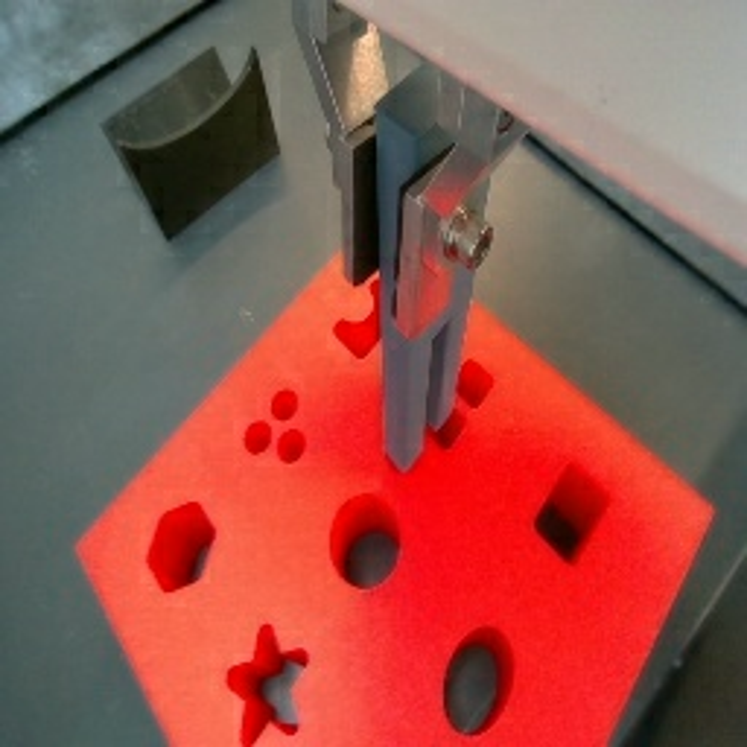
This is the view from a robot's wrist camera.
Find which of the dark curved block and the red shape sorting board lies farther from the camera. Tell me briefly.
the dark curved block

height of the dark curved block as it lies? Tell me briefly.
It's 6.5 centimeters tall.

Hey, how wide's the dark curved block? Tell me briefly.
Probably around 11.6 centimeters.

